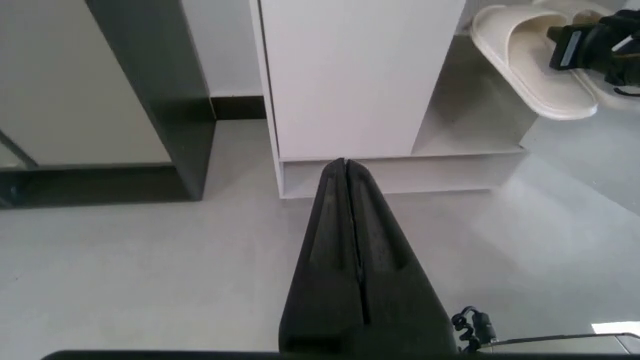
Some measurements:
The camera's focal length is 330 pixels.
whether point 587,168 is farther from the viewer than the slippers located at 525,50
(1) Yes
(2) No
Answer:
1
